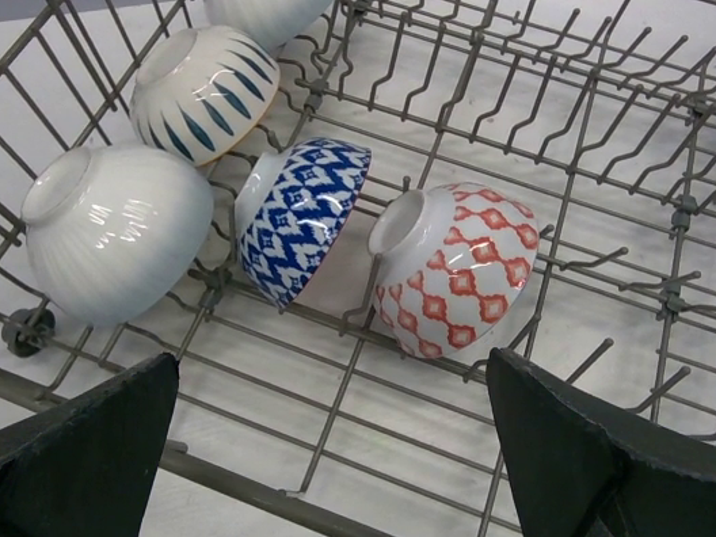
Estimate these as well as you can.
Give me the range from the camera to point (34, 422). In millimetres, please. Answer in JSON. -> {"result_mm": 95}
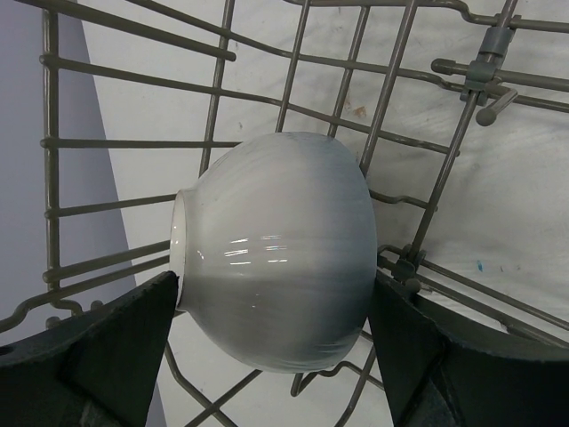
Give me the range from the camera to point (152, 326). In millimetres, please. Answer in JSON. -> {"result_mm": 119}
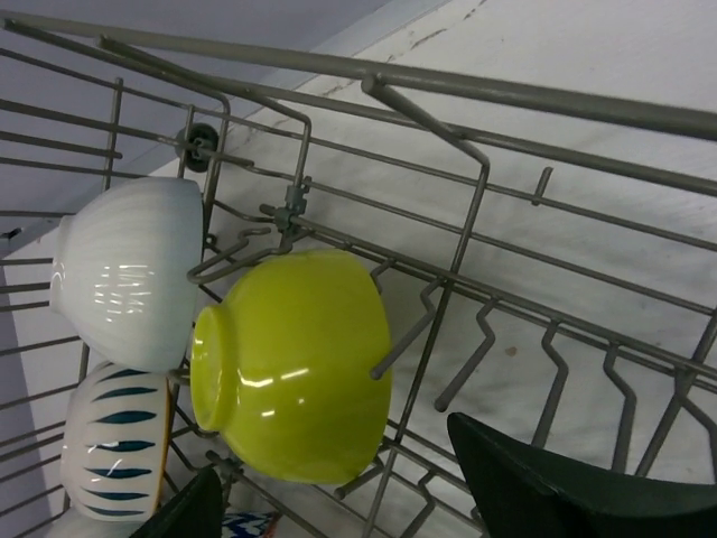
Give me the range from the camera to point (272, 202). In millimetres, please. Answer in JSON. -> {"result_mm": 308}
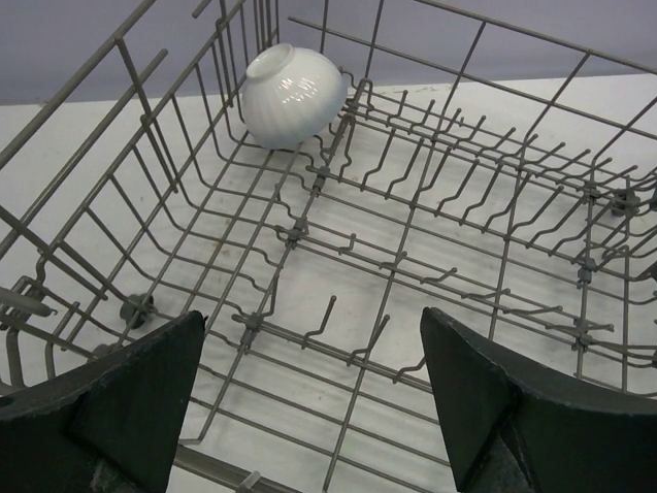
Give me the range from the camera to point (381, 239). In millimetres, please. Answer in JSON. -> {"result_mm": 443}
